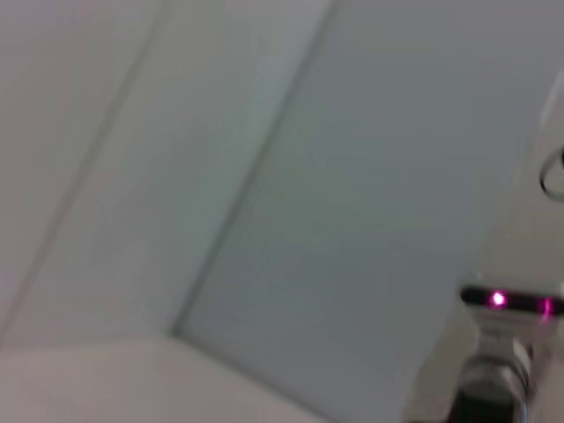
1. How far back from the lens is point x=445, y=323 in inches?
about 31.7 inches
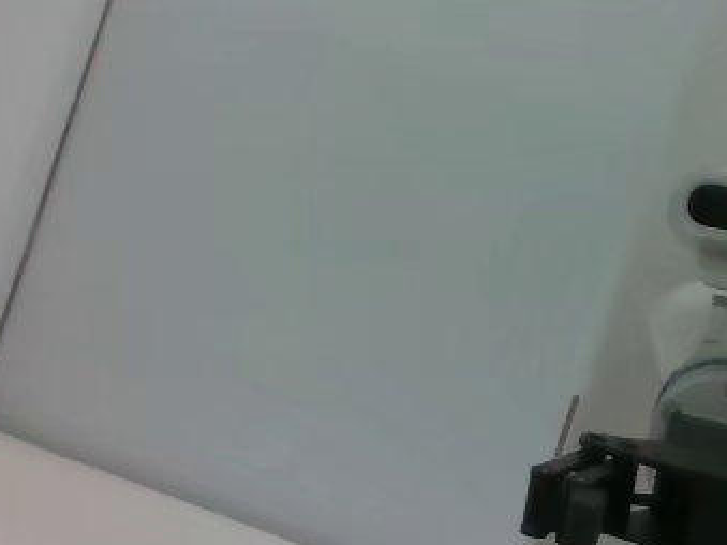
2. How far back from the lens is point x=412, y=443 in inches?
about 34.2 inches
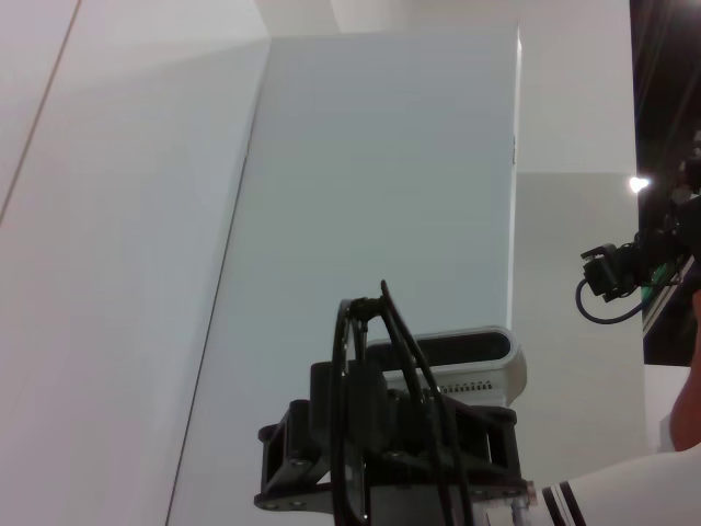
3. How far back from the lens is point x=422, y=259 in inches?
about 33.2 inches
